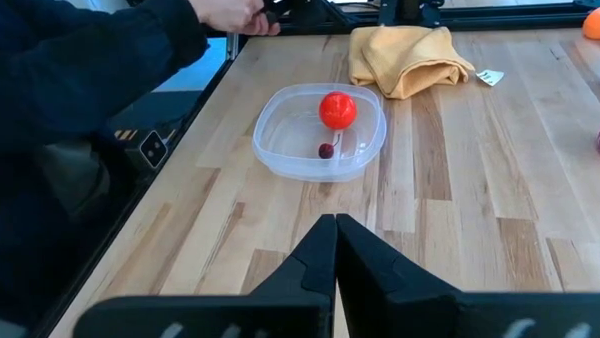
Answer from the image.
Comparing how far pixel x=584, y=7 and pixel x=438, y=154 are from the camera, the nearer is pixel x=438, y=154.
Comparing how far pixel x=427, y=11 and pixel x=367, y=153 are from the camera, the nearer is pixel x=367, y=153.
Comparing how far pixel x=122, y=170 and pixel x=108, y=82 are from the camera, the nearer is pixel x=108, y=82.
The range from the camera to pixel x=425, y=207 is 39 cm.
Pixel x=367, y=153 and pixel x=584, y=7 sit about 63 cm from each other.
